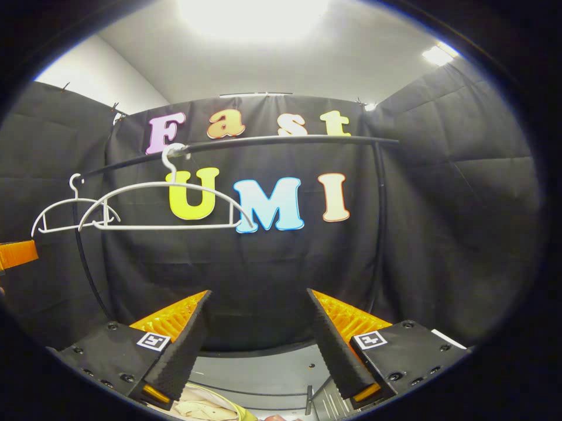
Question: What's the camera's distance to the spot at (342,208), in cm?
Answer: Close to 100.6 centimetres.

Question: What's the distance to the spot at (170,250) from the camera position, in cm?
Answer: The depth is 82.7 centimetres.

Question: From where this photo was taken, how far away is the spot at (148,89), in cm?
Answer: About 142.3 centimetres from the camera.

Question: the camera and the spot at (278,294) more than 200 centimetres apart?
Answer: no

